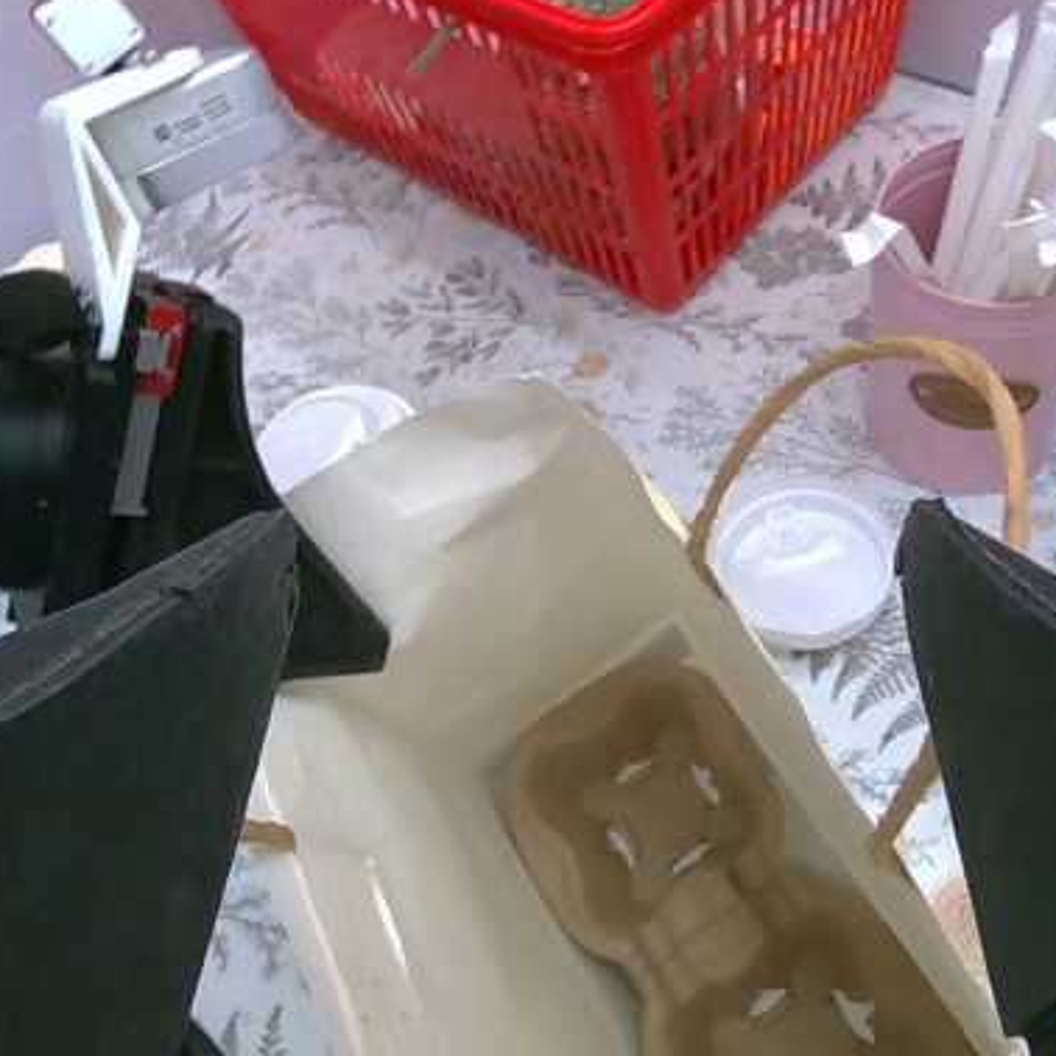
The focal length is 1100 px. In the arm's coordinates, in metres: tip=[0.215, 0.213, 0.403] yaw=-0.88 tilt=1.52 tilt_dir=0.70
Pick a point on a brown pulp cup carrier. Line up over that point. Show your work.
Brown pulp cup carrier: at (663, 859)
Where the gripper would land: (761, 971)
Offset right in the image ≈ -0.034 m
Offset up in the image ≈ 0.040 m
Image right, in the arm's axes = (cos(yaw), sin(yaw)) = (cos(-0.88), sin(-0.88)) = (0.637, -0.771)
Image up, in the arm's axes = (-sin(yaw), cos(yaw)) = (0.771, 0.637)
Move = offset right × image right + offset up × image up = -0.034 × (0.637, -0.771) + 0.040 × (0.771, 0.637) = (0.009, 0.052) m
Target = tip + move = (0.215, 0.213) + (0.009, 0.052) = (0.224, 0.265) m
Distance to move = √(0.009² + 0.052²) = 0.053 m
Already lined up (within 0.02 m)? 0.053 ≥ 0.02, so no
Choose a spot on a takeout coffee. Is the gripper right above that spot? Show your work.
Takeout coffee: at (800, 562)
Where the gripper would land: (761, 971)
Offset right in the image ≈ 0.032 m
Offset up in the image ≈ 0.196 m
Image right, in the arm's axes = (cos(yaw), sin(yaw)) = (cos(-0.88), sin(-0.88)) = (0.637, -0.771)
Image up, in the arm's axes = (-sin(yaw), cos(yaw)) = (0.771, 0.637)
Move = offset right × image right + offset up × image up = 0.032 × (0.637, -0.771) + 0.196 × (0.771, 0.637) = (0.171, 0.100) m
Target = tip + move = (0.215, 0.213) + (0.171, 0.100) = (0.386, 0.313) m
Distance to move = √(0.171² + 0.100²) = 0.198 m
Lined up (within 0.02 m)? 0.198 ≥ 0.02, so no
